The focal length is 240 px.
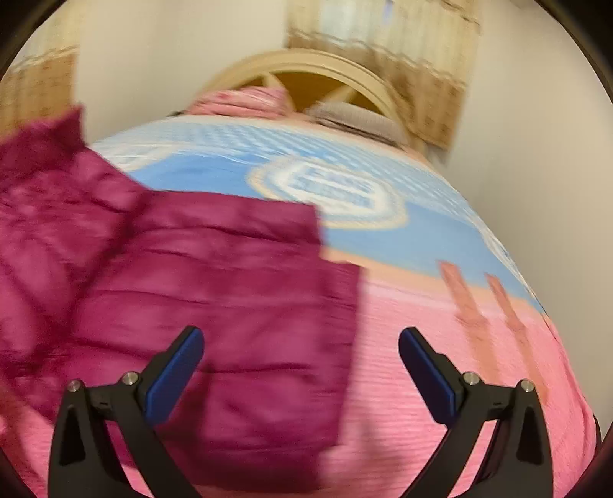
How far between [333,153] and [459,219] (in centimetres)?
41.4

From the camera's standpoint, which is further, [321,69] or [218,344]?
[321,69]

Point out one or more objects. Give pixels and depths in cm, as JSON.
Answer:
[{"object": "jacket", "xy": [215, 291], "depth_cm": 17.4}, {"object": "bed", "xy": [397, 396], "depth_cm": 15.5}]

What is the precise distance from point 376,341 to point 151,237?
0.234m

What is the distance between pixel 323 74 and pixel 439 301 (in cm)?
160.8

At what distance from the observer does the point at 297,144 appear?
694 mm

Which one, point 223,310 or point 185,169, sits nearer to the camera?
point 223,310

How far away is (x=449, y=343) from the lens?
8.04 inches

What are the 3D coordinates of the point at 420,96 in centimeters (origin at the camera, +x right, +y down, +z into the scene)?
(80.2, -110.4, 113.3)

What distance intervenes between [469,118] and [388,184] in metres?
1.459

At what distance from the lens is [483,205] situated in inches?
55.65

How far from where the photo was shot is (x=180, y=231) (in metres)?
0.207

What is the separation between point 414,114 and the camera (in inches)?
48.23

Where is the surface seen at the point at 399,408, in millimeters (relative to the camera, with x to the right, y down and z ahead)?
(77, 113, 145)

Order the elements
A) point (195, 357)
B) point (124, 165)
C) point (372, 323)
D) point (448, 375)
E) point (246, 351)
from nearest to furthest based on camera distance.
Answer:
1. point (448, 375)
2. point (195, 357)
3. point (246, 351)
4. point (372, 323)
5. point (124, 165)

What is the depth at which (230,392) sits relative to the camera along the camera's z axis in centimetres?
12.0

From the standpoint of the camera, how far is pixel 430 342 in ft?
0.665

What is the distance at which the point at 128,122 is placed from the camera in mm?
1293
